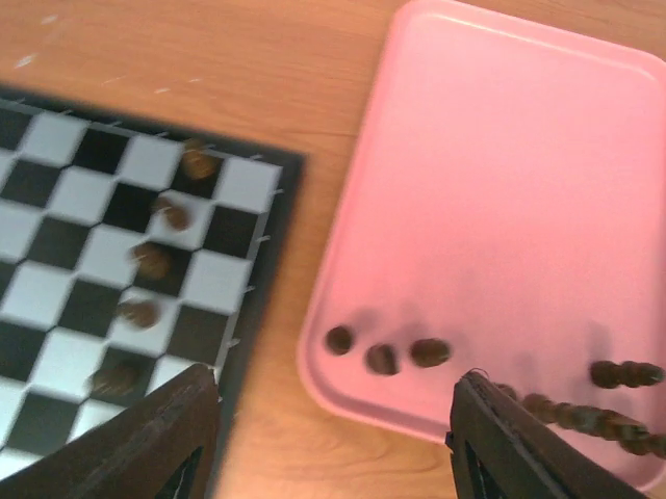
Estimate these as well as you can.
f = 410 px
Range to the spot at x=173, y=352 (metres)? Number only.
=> 0.226
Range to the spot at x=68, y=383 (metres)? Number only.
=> 0.218
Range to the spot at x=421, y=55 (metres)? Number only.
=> 0.309
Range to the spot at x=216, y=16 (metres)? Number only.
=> 0.311
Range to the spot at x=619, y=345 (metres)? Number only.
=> 0.256
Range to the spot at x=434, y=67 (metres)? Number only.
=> 0.307
